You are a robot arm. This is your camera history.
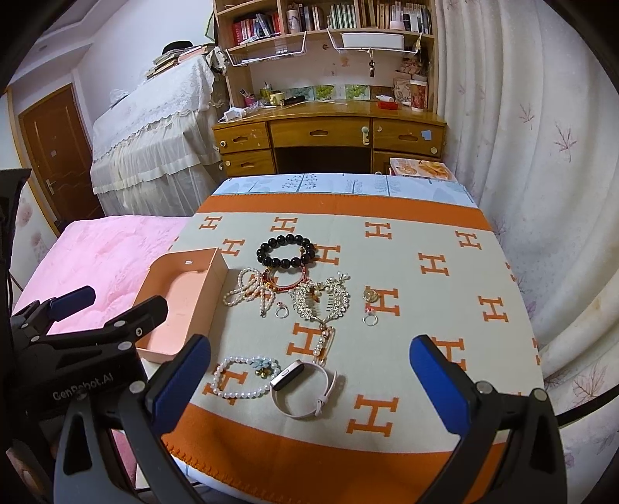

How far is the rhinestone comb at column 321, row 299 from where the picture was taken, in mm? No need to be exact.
Somewhere near 317 mm.
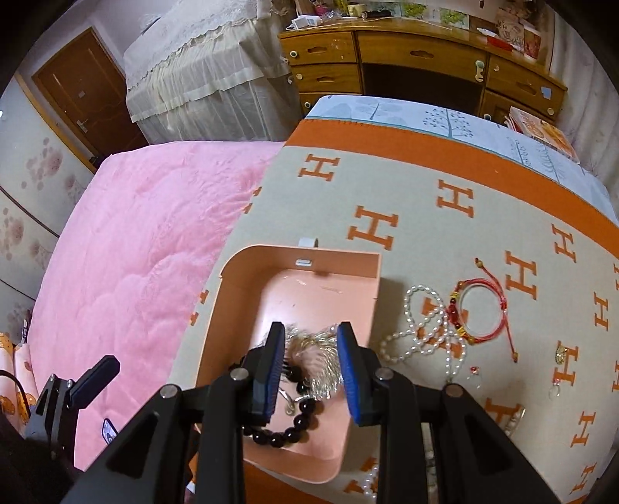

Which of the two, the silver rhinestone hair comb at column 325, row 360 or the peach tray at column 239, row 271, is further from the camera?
The peach tray is further.
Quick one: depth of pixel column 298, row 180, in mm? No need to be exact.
Around 286 mm.
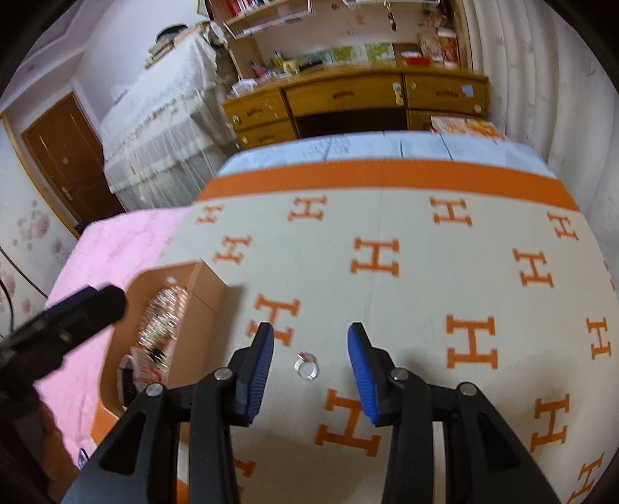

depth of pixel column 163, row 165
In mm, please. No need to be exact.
Maybe 1187 mm.
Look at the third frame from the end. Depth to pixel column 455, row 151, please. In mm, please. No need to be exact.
Pixel column 455, row 151 sits about 816 mm away.
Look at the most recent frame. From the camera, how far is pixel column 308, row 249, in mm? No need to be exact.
Looks like 250 mm.
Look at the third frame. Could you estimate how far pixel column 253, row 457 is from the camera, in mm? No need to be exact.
I'd say 138 mm.
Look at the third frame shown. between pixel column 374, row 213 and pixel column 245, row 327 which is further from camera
I'd go with pixel column 374, row 213.
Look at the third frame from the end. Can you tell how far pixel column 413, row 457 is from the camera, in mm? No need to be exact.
It's roughly 164 mm from the lens.
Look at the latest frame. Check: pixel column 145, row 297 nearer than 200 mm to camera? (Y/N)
N
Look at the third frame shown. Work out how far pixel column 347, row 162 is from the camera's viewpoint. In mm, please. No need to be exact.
Approximately 339 mm.
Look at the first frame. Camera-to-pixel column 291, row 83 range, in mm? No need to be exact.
Estimated at 1226 mm.
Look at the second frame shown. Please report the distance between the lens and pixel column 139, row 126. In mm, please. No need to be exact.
I'd estimate 1416 mm.
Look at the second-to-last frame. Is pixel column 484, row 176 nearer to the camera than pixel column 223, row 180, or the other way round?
Pixel column 484, row 176.
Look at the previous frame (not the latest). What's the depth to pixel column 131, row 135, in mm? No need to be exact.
Pixel column 131, row 135 sits about 1970 mm away.
